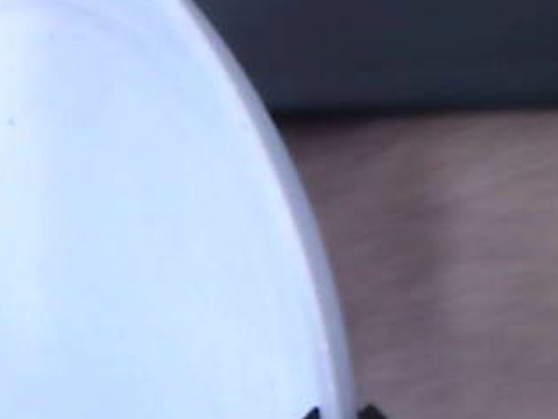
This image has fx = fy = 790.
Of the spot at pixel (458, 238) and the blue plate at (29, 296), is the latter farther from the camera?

No.

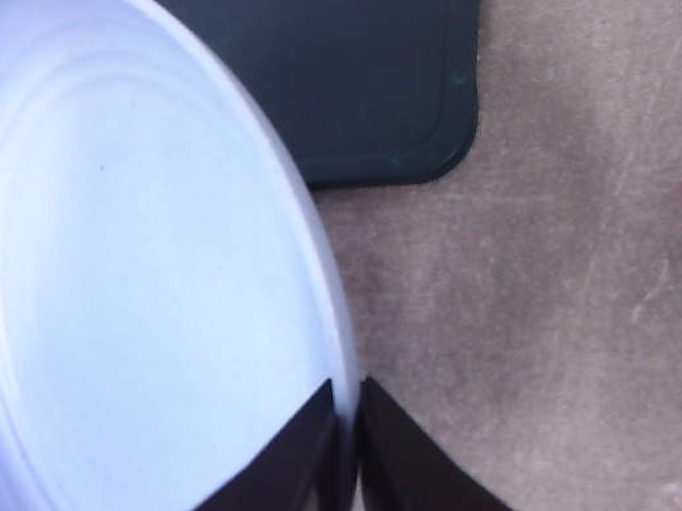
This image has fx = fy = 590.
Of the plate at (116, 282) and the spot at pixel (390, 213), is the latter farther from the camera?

Yes.

